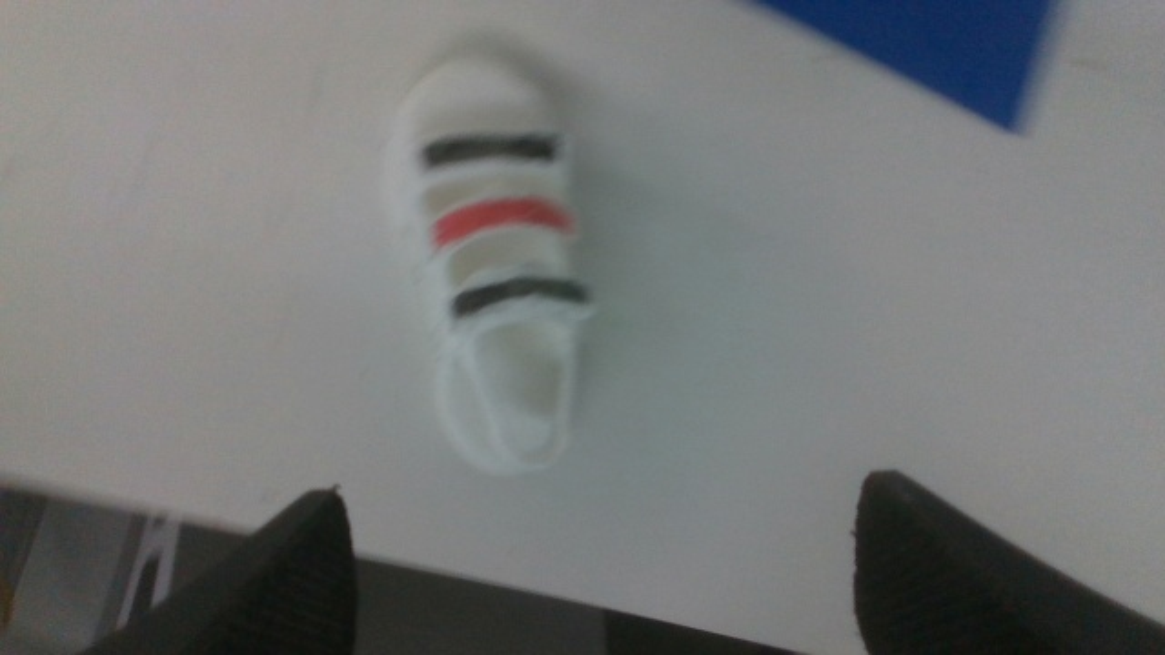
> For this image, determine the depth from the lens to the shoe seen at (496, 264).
Roughly 22.8 centimeters.
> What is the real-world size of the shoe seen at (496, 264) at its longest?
I'd say 13.0 centimeters.
